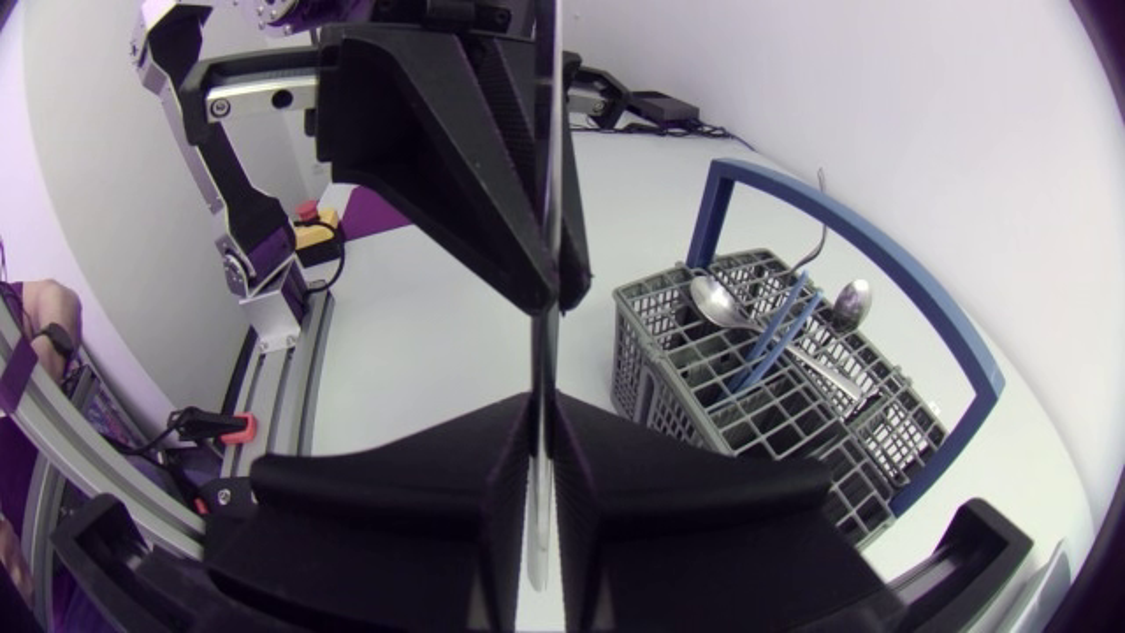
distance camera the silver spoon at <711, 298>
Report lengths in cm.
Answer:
Depth: 23.2 cm.
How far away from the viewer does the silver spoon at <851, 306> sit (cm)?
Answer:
I'd say 20.5 cm.
